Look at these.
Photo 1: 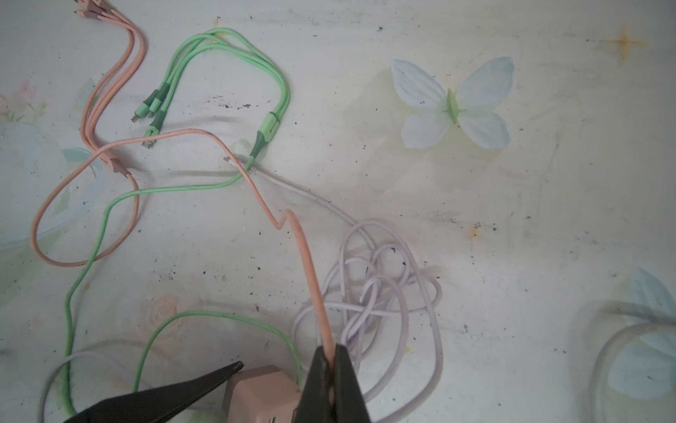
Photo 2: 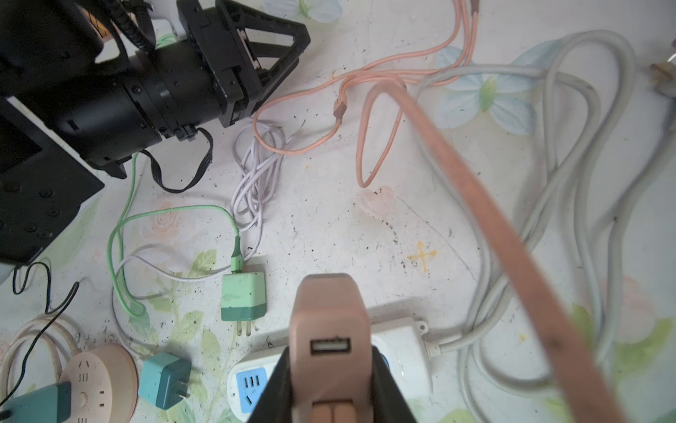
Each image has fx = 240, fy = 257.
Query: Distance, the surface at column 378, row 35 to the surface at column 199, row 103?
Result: 8.0 in
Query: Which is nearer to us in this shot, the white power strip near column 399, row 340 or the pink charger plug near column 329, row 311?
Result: the pink charger plug
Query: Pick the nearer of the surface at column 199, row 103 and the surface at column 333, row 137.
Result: the surface at column 199, row 103
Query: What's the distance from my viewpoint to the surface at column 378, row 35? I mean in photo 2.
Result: 10.3 in
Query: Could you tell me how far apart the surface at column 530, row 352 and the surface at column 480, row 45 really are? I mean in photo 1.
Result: 9.6 in
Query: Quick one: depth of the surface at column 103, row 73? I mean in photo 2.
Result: 6.5 in
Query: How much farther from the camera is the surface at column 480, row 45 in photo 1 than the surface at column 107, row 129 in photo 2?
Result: 1.7 in
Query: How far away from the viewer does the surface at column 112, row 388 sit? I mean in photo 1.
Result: 8.3 in
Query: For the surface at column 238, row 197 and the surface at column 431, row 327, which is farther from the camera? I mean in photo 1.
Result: the surface at column 238, row 197
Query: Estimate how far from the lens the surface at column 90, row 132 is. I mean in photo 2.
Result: 6.6 in
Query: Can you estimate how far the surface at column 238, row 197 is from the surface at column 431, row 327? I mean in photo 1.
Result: 7.7 in
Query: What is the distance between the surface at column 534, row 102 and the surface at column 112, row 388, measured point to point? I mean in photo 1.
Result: 17.2 in
